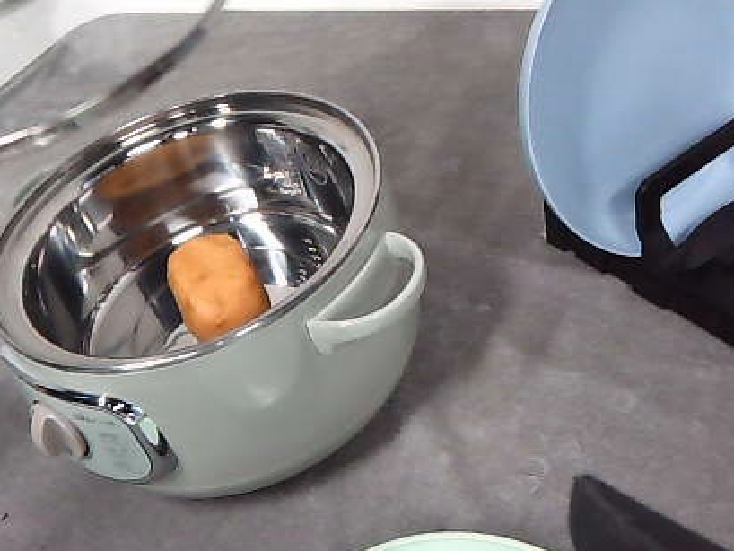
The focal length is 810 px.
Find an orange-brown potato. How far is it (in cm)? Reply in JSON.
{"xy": [214, 284], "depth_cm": 46.9}
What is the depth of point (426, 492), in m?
0.449
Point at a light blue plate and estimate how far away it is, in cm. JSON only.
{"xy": [664, 29], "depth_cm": 48.6}
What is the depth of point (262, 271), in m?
0.550
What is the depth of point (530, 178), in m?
0.605
